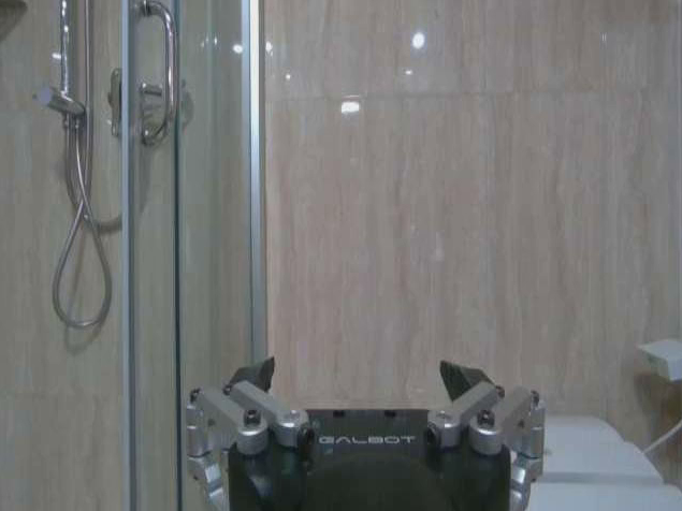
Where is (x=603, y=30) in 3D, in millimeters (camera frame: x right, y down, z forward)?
(681, -439, 905)

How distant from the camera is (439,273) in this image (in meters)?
0.93

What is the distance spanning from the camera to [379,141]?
3.081ft

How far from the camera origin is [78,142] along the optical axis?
97.2 centimetres

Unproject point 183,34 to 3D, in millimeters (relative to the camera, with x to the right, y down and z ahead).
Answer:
(-292, -305, 651)

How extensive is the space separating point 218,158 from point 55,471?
829 millimetres

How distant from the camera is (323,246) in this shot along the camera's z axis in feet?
3.12

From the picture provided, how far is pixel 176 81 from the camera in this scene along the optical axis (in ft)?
1.91

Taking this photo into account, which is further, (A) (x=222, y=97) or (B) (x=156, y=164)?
(A) (x=222, y=97)

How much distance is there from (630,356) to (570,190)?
0.36 m

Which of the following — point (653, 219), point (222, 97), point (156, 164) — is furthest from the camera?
point (653, 219)

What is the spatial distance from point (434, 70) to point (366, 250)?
40.2 centimetres

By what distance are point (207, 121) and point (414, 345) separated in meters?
0.64

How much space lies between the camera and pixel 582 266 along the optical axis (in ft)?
2.99

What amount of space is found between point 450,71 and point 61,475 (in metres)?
1.35

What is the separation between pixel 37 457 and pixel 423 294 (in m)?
1.12

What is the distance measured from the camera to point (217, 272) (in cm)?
76.0

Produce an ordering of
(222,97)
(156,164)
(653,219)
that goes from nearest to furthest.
(156,164), (222,97), (653,219)

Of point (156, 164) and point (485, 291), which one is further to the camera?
point (485, 291)

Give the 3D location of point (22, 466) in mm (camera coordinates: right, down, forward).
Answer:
(-887, 440, 981)

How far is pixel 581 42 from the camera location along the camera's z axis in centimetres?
90.7

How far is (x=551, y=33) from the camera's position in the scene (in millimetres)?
912

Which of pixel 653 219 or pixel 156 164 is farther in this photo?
pixel 653 219
